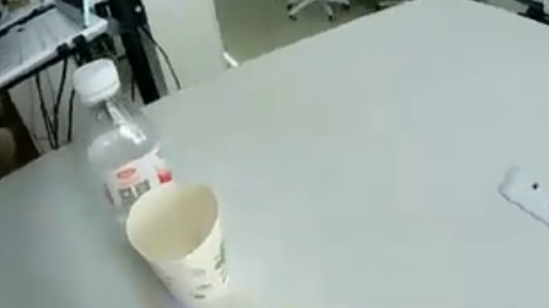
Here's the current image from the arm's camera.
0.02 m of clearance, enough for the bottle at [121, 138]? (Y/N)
N.
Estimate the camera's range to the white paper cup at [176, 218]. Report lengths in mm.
Approximately 258 mm.
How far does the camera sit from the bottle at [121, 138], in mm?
Approximately 250 mm.
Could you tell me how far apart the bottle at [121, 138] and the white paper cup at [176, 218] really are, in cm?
Approximately 6.8 cm.
